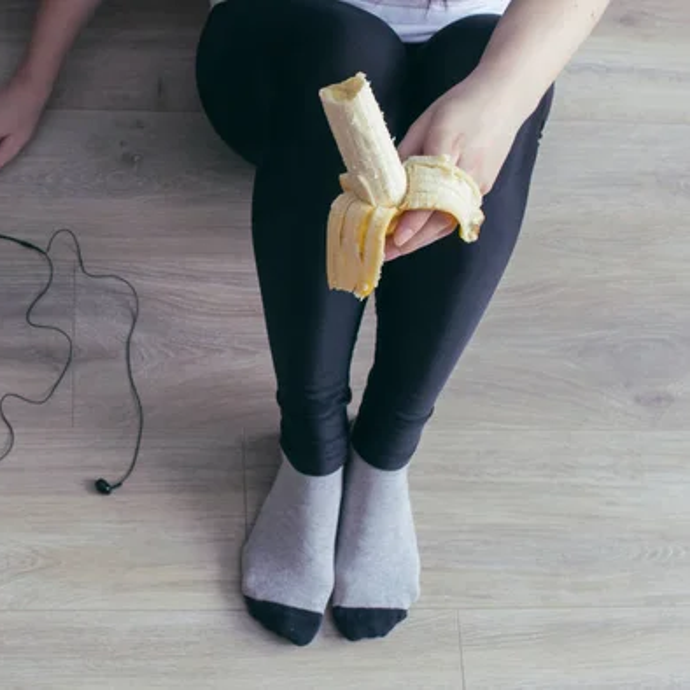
[request] For my lab report, what is the width of the gray sock seen at <293, 554>? Give it in meters. Digits only.
[reply] 0.09
[request] Which one is more in the foreground, the gray sock seen at <293, 554> or the peeled banana?
[reply] peeled banana
[request] How long would the peeled banana be if I held it up to a ruler? Give it in meters. Digits only.
[reply] 0.17
